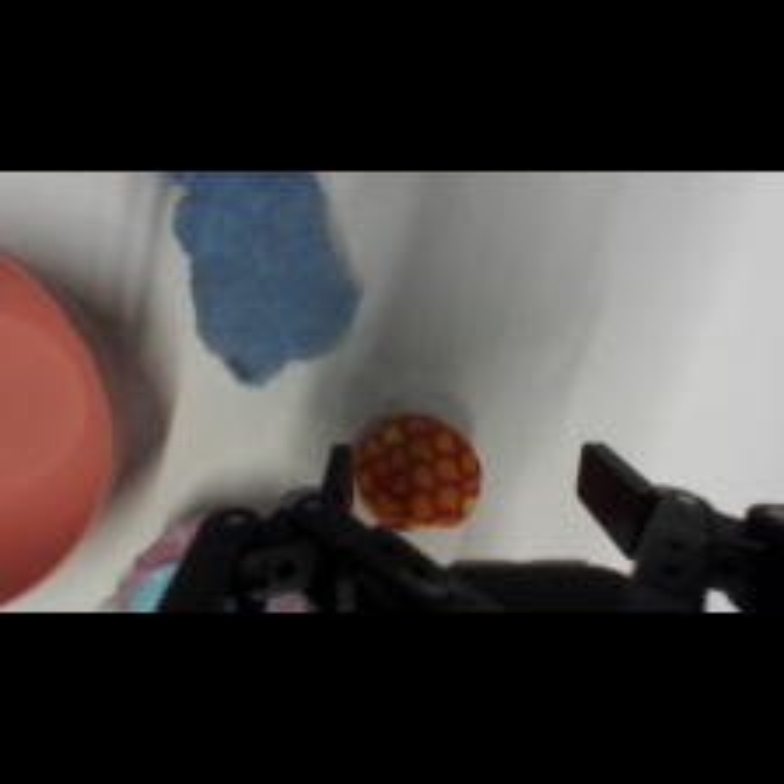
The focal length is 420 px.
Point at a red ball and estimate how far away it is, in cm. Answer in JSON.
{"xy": [418, 470], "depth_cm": 20.2}
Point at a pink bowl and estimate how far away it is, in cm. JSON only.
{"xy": [43, 428], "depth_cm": 22.1}
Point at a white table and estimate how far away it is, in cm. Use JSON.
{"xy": [579, 299], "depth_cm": 25.5}
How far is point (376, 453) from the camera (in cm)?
21.6
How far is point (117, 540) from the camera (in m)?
0.240
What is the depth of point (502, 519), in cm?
27.3
